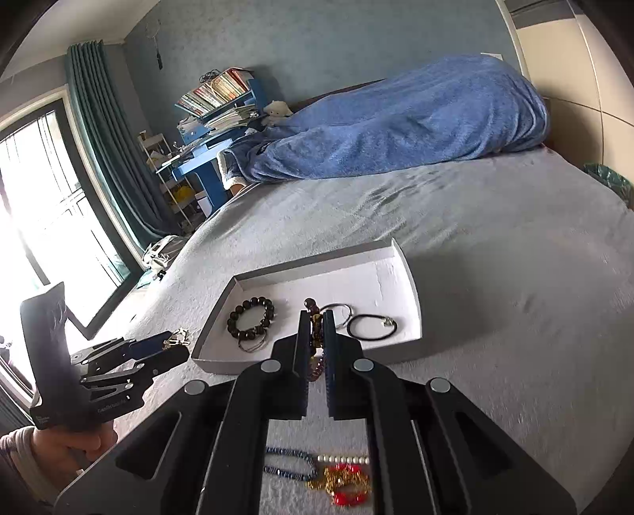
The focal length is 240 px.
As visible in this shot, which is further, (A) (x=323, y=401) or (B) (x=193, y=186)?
(B) (x=193, y=186)

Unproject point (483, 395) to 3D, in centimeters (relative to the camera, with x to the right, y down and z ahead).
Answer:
(15.7, 12.6, 16.0)

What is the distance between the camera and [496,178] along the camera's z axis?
471 mm

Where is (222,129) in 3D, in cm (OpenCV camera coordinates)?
(-50.1, -71.9, 113.7)

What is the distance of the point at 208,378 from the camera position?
292 millimetres

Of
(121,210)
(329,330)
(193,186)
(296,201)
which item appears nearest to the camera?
(329,330)

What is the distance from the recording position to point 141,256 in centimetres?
172.5

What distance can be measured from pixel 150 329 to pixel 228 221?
17.60 inches

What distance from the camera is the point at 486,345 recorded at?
0.199 m

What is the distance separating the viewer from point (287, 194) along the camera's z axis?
84.4 cm

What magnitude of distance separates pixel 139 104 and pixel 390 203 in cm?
255.7

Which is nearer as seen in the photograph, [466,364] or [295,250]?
[466,364]

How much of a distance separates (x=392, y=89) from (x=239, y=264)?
94.0cm

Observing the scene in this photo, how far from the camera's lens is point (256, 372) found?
0.073 meters

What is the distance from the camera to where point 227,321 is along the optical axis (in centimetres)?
36.0

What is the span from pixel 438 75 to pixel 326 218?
836 mm

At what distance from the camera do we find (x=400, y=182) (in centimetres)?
62.8

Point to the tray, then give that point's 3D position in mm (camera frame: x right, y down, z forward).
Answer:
(396, 277), at (117, 25, 331)
